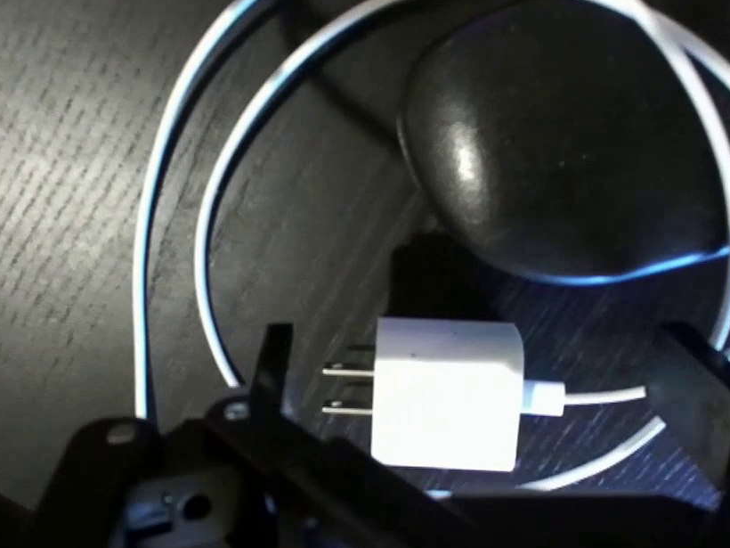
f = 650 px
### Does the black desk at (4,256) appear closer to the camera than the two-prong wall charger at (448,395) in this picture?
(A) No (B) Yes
(A)

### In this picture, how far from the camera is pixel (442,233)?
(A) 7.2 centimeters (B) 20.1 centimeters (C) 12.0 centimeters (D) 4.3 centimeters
(B)

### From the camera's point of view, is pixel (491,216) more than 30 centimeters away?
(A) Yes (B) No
(B)

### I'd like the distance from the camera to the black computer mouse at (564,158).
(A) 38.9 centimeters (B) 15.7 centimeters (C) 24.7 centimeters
(B)

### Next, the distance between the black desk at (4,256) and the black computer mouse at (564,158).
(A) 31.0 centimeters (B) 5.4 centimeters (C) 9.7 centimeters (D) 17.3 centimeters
(D)

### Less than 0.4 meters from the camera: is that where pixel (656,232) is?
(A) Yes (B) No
(A)

